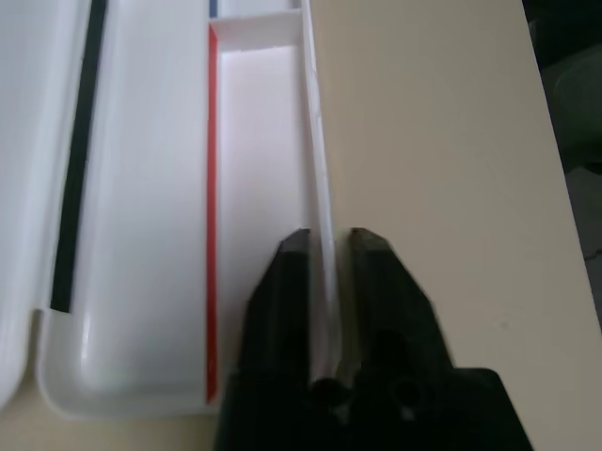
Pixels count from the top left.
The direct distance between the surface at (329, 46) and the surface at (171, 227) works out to 9.7 cm.
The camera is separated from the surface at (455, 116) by 14.3 cm.
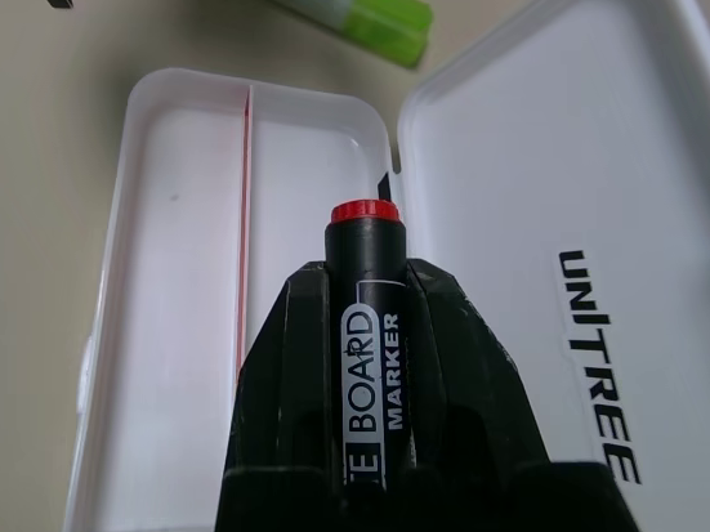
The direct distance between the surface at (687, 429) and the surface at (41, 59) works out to 20.7 cm.
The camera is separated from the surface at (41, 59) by 16.1 cm.
